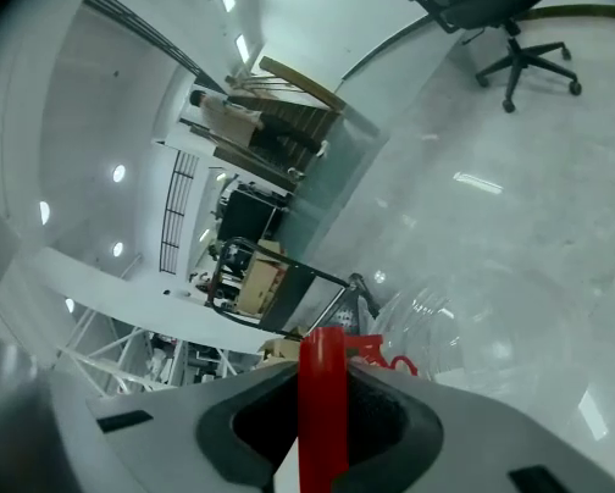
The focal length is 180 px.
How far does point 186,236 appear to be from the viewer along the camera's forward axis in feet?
22.616

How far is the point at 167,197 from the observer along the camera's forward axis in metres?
6.102

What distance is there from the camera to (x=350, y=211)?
45.25 inches

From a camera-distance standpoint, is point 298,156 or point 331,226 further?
point 298,156

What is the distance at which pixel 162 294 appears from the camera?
1.361 metres

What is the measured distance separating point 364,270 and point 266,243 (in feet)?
3.372

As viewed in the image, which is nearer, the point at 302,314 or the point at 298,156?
the point at 302,314

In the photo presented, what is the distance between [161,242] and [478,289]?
9173 millimetres

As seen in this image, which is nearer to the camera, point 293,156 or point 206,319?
point 206,319

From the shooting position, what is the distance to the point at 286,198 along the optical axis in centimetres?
291.1

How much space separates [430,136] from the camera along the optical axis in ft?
3.028

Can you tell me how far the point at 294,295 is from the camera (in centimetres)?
89.2

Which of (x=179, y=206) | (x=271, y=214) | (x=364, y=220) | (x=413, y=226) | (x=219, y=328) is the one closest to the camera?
(x=413, y=226)

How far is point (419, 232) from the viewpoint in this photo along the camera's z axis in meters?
0.878

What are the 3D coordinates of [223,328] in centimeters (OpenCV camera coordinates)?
(-74.1, 69.4, 144.7)

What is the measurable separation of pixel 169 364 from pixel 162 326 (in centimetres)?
32.3

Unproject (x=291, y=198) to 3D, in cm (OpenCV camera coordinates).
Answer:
(-25.3, -73.2, 280.2)

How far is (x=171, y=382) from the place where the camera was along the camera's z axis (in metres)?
0.988

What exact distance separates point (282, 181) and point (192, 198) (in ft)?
17.501

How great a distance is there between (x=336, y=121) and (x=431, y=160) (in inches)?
73.83

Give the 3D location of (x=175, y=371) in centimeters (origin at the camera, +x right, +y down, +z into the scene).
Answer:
(-105.9, 92.1, 108.0)

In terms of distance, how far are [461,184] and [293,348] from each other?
1.501 meters

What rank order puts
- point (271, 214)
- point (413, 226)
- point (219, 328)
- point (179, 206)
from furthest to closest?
point (179, 206), point (271, 214), point (219, 328), point (413, 226)
